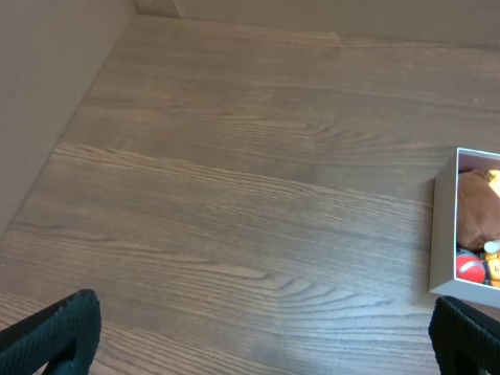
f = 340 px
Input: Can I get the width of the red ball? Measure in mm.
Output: around 36 mm
